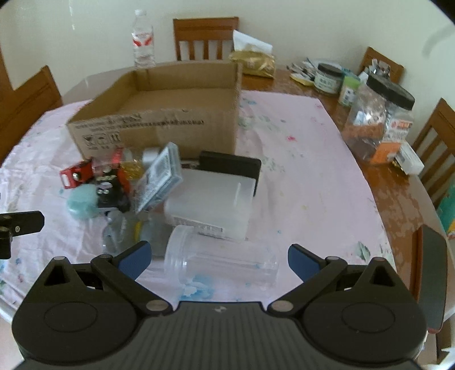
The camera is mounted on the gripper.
What's the grasp width for the frosted plastic container at column 212, row 202? Use cm. Format: JSON
Answer:
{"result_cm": 8.0}
the depth at the frosted plastic container at column 212, row 202? Use cm. Format: JSON
Answer:
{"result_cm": 20.1}
